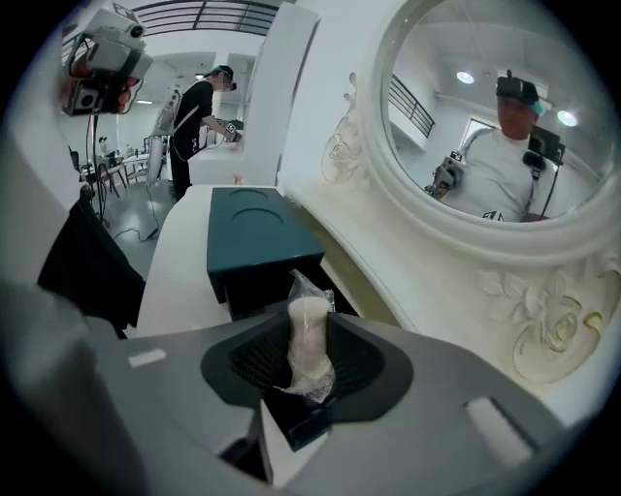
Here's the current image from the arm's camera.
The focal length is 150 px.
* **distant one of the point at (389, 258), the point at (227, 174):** the point at (227, 174)
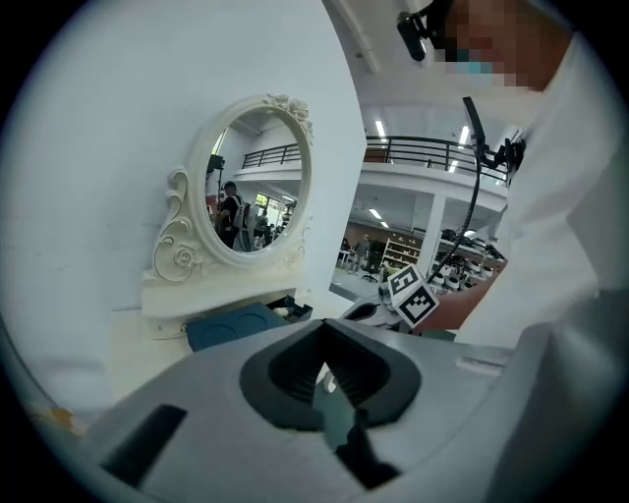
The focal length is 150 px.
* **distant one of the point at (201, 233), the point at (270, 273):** the point at (270, 273)
